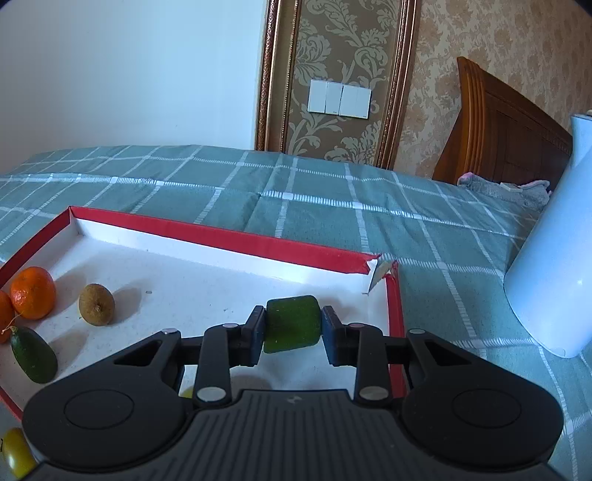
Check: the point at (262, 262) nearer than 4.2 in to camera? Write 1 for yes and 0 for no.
0

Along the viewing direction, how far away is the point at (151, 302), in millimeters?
It's roughly 186 mm from the lens.

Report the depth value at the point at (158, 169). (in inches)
The point at (158, 169) sits about 16 in away.

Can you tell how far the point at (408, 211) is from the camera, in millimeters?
About 358 mm.

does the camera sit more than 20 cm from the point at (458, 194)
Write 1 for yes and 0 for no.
1

